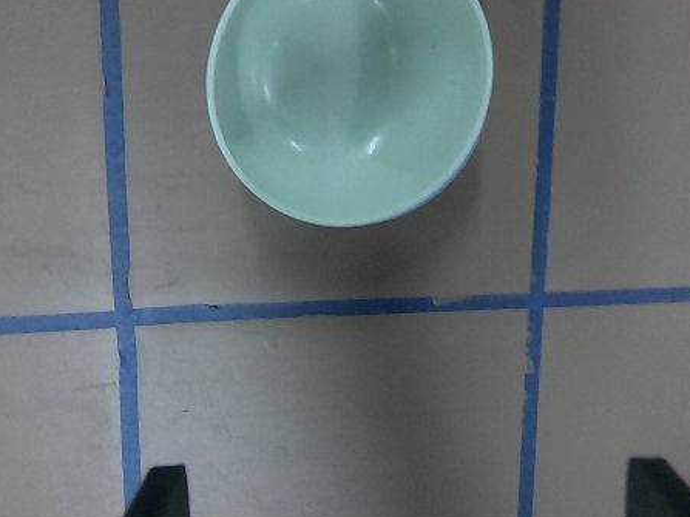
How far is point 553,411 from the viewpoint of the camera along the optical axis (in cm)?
45.4

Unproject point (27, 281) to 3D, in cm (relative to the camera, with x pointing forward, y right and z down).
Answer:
(39.3, -17.4, 1.3)

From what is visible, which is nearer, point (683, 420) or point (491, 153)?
point (491, 153)

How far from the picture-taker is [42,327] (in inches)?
15.71

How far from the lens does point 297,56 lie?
1.231 feet

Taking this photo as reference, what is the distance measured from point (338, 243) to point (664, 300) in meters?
0.209

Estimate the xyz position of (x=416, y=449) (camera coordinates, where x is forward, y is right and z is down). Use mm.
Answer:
(447, 44, 117)

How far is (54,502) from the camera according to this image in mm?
421

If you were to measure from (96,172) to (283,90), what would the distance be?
0.111 m

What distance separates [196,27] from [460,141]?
15.3cm

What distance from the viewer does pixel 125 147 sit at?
38.6 centimetres

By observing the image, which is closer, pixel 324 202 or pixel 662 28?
pixel 324 202

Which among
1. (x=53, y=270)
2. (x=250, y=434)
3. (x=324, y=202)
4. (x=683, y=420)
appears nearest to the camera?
(x=324, y=202)

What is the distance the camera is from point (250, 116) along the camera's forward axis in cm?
37.2

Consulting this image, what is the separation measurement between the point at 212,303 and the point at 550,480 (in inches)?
9.56

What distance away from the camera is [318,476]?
442 millimetres

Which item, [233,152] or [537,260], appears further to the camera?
[537,260]

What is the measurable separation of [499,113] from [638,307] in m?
0.152

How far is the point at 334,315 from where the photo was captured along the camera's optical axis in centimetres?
42.2

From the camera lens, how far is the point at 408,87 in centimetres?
38.4

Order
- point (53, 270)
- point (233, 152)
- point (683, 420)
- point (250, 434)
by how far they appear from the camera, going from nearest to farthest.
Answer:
1. point (233, 152)
2. point (53, 270)
3. point (250, 434)
4. point (683, 420)

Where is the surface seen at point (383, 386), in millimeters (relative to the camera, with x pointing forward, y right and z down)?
(435, 23, 77)

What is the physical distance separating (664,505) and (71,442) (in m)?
0.361
